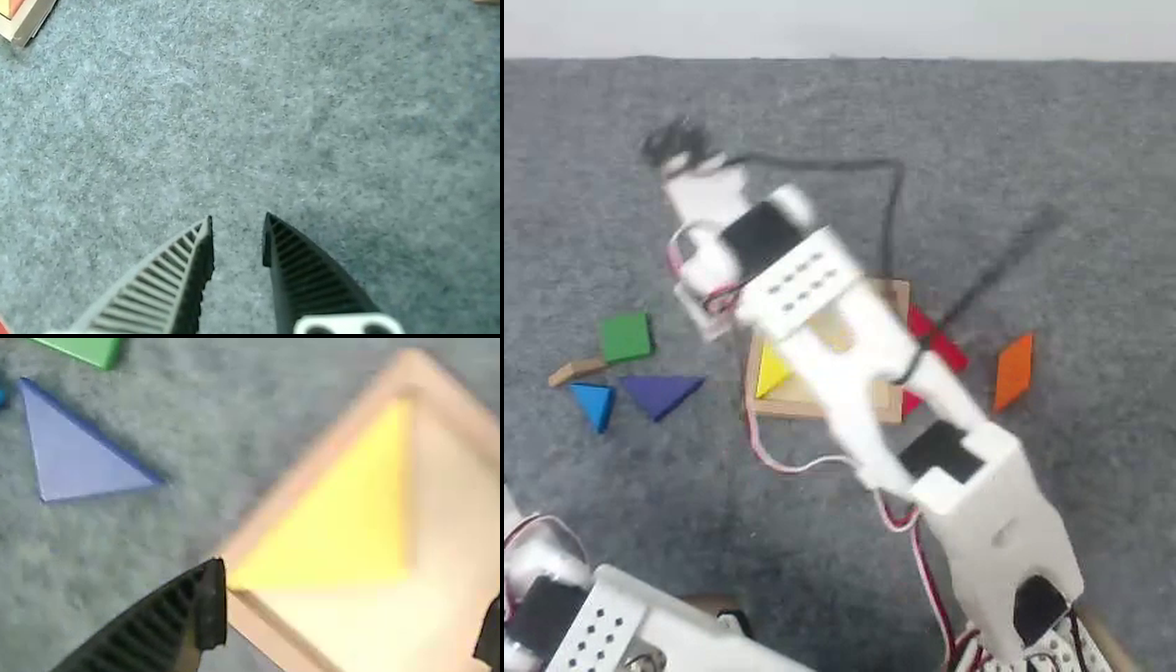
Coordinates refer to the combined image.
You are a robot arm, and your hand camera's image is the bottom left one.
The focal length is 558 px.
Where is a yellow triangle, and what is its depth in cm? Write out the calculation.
Pixel: (339, 519)
Edge pixels: (311, 485), (403, 574)
Apparent size = sqrt((403 - 311)**2 + (574 - 485)**2) = 128 px
True size ~ 5.0 cm
Distance from the camera = focal length * true size / apparent size = 558 * 5.0 / 128 = 21.8 cm
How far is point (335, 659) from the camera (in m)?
0.224
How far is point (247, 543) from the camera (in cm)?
21.7
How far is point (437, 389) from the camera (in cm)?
20.3
